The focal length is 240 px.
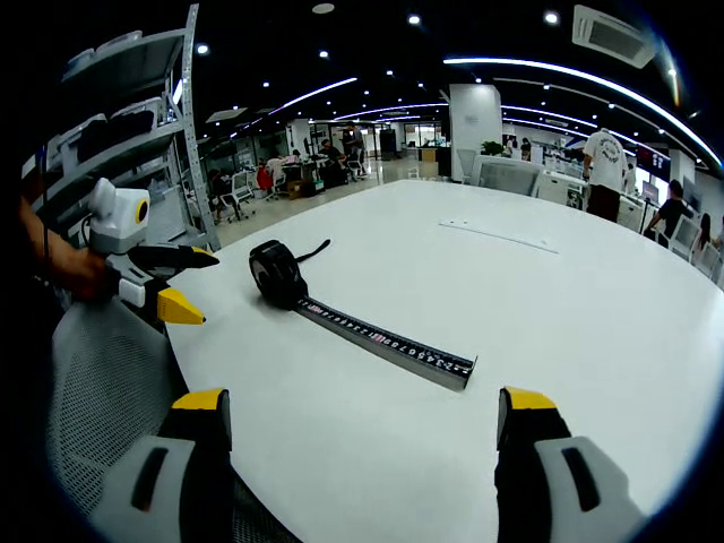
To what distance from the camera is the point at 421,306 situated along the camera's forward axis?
0.991 ft

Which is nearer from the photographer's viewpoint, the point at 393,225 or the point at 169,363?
the point at 169,363

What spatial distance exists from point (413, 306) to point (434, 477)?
0.690ft

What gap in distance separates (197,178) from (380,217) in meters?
0.817

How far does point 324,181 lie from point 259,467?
526.8 centimetres

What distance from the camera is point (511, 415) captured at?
70mm

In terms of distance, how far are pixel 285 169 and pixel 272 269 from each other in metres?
5.222

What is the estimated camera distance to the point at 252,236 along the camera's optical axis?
0.616 metres

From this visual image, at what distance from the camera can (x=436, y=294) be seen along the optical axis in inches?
12.54

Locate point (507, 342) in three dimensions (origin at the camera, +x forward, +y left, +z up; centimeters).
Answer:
(23.0, -16.0, -7.0)

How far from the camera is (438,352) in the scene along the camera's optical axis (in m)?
0.217

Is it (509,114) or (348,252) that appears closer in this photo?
(348,252)

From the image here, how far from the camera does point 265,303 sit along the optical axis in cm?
33.6

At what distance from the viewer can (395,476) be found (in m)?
0.132

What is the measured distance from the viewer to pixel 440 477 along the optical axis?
12.5 centimetres

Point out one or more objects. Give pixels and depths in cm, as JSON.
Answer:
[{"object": "tape measure", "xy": [277, 273], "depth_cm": 30.4}]

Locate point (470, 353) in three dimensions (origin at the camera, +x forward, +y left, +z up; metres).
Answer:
(0.226, -0.109, -0.077)

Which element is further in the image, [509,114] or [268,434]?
[509,114]
